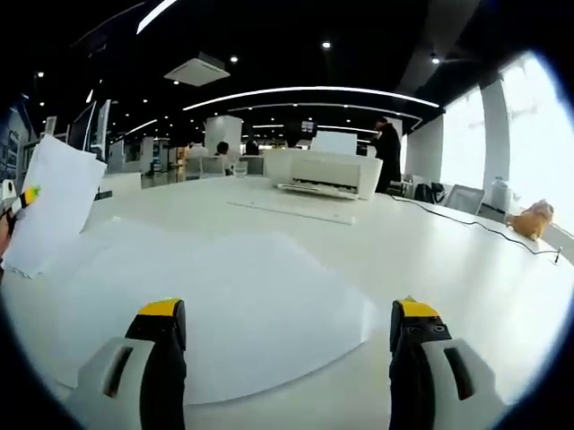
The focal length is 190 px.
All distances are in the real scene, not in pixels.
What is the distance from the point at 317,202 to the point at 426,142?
5.401m

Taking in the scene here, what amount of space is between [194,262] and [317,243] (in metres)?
0.161

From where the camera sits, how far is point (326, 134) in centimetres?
88.3

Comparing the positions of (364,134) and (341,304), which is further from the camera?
(364,134)

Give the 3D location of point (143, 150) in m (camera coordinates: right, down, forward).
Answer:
(-4.247, -1.996, 4.146)

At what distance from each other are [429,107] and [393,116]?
127.2cm

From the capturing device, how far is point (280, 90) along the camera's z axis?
3540 millimetres

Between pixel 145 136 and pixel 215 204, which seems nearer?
pixel 215 204

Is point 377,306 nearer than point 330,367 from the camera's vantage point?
No

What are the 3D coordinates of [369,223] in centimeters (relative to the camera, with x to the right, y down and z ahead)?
(16.7, 1.3, 36.3)

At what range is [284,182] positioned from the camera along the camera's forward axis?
724 mm

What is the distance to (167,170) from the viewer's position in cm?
449.1

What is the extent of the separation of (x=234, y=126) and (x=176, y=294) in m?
6.855

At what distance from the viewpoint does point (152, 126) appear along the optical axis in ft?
13.596

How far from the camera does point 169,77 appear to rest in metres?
2.181

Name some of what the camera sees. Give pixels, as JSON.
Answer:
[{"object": "counter", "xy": [466, 287]}]

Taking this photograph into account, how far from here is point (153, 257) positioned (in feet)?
0.573

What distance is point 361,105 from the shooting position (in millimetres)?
4251
